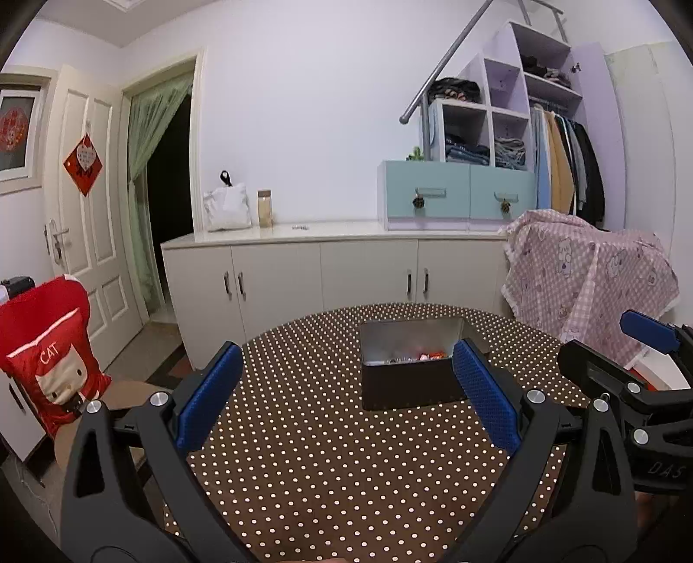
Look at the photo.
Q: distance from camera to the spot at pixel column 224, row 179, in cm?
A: 131.6 centimetres from the camera.
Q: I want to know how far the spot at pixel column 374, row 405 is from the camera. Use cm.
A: Approximately 26.7 centimetres.
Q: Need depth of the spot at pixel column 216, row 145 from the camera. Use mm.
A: I'd say 1306 millimetres.
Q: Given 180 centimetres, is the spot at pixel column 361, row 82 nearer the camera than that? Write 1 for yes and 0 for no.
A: 1
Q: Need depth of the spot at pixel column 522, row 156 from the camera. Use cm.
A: I'd say 100.4 centimetres.
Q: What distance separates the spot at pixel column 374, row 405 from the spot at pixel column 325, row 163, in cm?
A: It comes to 127.0 centimetres.
